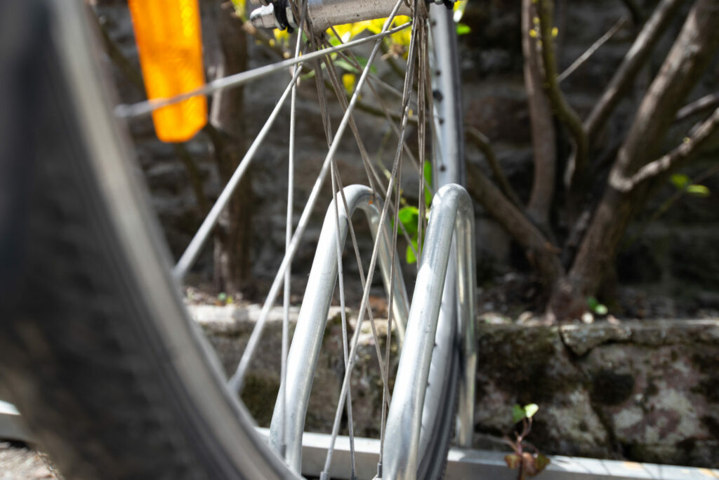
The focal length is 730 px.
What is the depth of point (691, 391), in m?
0.571
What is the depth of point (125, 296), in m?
0.271
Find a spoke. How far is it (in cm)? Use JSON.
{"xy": [399, 187], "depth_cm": 44.1}
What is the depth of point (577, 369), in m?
0.586
